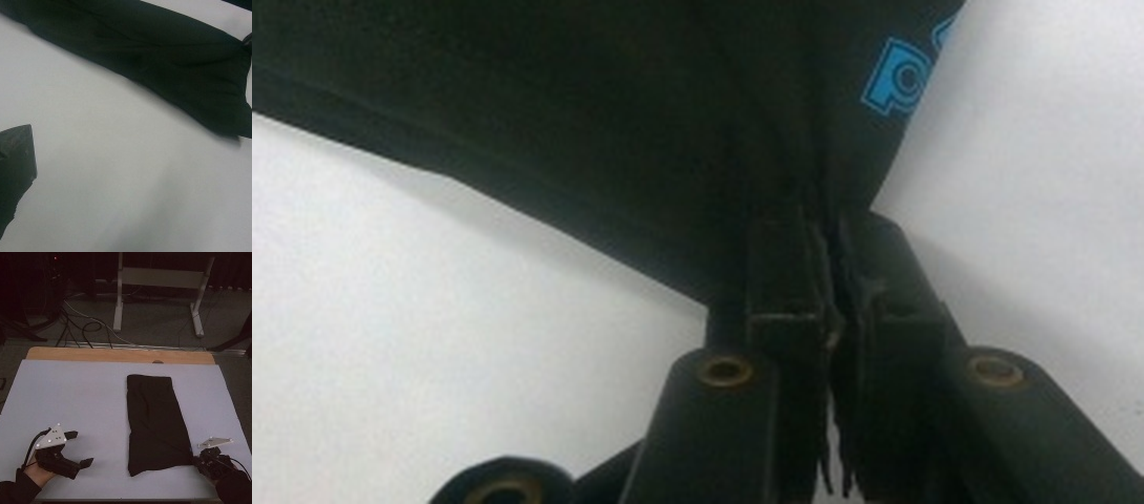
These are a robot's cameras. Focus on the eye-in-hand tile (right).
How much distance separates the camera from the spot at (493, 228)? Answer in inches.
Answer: Roughly 4.1 inches
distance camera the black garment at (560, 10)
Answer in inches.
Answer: Roughly 3.8 inches
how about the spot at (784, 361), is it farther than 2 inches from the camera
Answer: Yes
